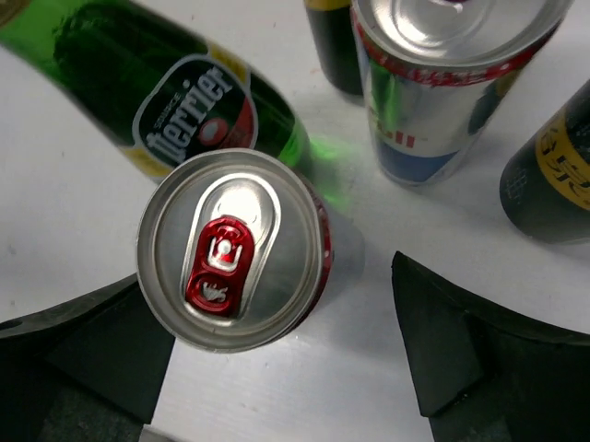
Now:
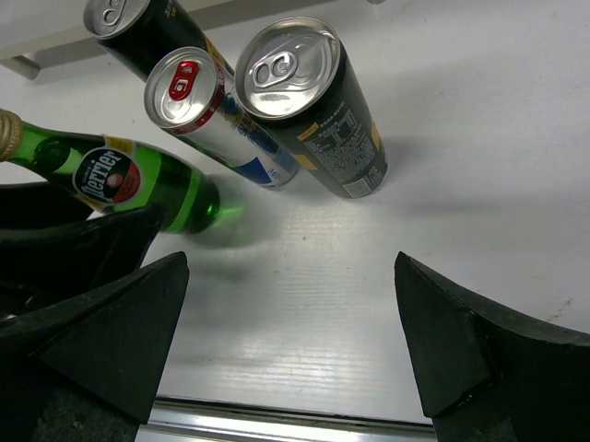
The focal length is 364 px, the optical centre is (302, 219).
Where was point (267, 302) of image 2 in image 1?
[362, 355]
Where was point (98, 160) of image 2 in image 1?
[195, 84]
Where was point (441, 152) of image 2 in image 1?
out of view
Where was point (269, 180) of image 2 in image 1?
[422, 180]
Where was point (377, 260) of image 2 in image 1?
hidden
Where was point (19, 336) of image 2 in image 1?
on the gripper
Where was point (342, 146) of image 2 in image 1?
out of view
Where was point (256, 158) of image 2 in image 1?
[454, 152]
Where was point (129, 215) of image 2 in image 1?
hidden
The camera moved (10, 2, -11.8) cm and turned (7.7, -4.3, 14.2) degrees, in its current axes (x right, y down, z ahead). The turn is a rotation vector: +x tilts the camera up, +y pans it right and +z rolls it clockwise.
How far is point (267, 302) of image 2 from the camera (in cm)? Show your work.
Same point in image 1: (362, 355)
Lens distortion: small
Corrected for the turn = (362, 355) rotated by (-7.7, 4.3, -14.2) degrees = (435, 392)
Shift in x = 435 - 267 = 168 px
Pixels from centre = 435 - 302 = 133 px
Depth = (focal length * move right - pixels from centre * move ahead) / shift = (364 * 10 - 133 * (-11.8)) / 168 = (3640 - (-1569.4)) / 168 = 5209.4 / 168 = 31.0 cm
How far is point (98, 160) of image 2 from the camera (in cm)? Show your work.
Same point in image 1: (195, 84)
Lens distortion: small
Corrected for the turn = (195, 84) rotated by (-7.7, 4.3, -14.2) degrees = (205, 164)
Shift in x = 205 - 98 = 107 px
Pixels from centre = 205 - 302 = -97 px
Depth = (focal length * move right - pixels from centre * move ahead) / shift = (364 * 10 - (-97) * (-11.8)) / 107 = (3640 - 1144.6) / 107 = 2495.4 / 107 = 23.3 cm
